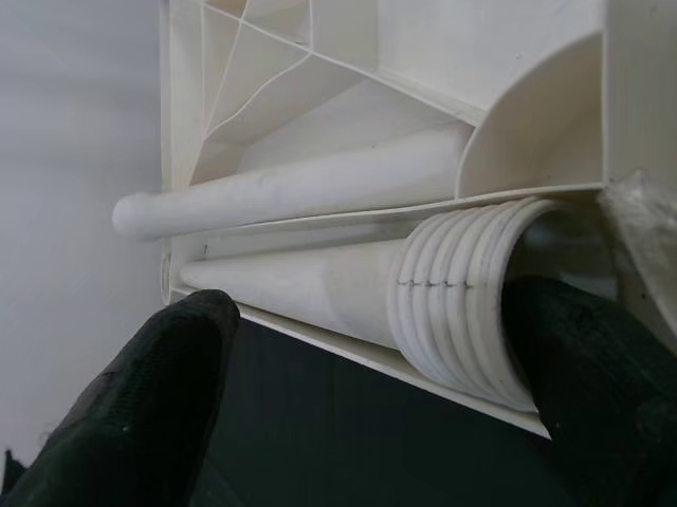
Q: Distance of pixel x=264, y=281 from the lens in cm? Return JSON.
A: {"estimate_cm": 16}
Q: Who's farther from the camera here, pixel x=340, y=214 or pixel x=418, y=156? Return JSON.
A: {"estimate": "pixel x=340, y=214"}
Q: Using depth, how far is pixel x=139, y=379 from pixel x=505, y=262 in cm? Return JSON.
A: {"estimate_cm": 6}
Q: please estimate depth for pixel x=139, y=379
I need it in cm. Return JSON.
A: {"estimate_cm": 6}
Q: Please determine how far apart pixel x=264, y=281 and pixel x=340, y=214 are. I need it in cm. Return JSON.
A: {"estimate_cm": 4}
Q: Pixel x=171, y=306 is how far from the camera in cm? Return JSON.
A: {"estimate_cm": 8}
Q: How far does pixel x=632, y=358 lie from the point of view of this shot in cm? Return JSON.
A: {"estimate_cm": 6}
